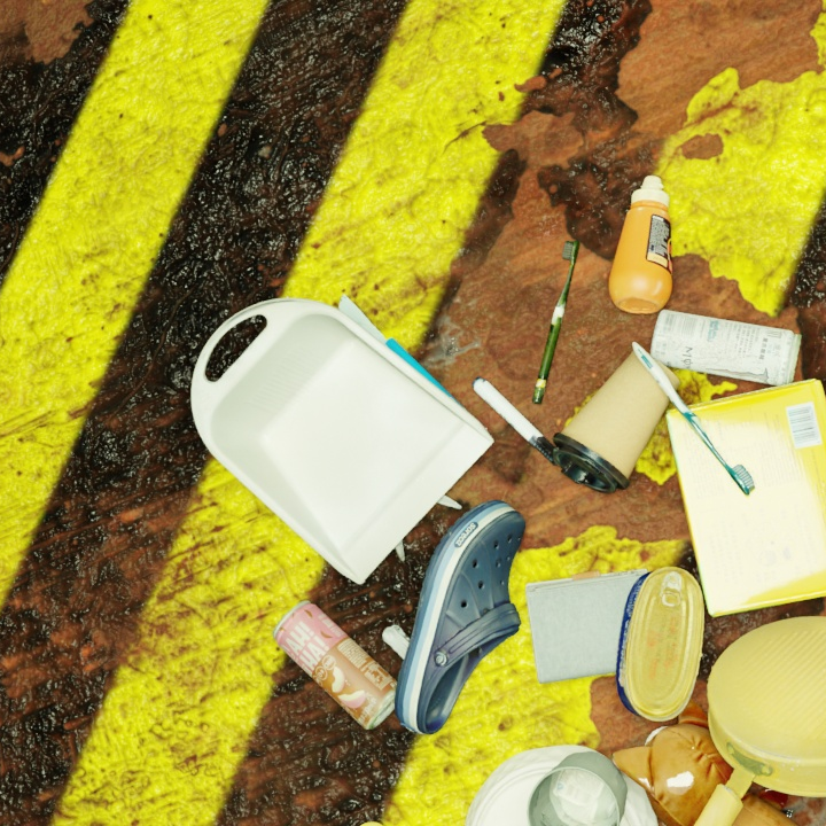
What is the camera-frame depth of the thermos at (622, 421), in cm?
108.7
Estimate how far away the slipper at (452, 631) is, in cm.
107.5
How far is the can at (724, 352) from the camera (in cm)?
108.6
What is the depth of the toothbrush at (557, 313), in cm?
115.1
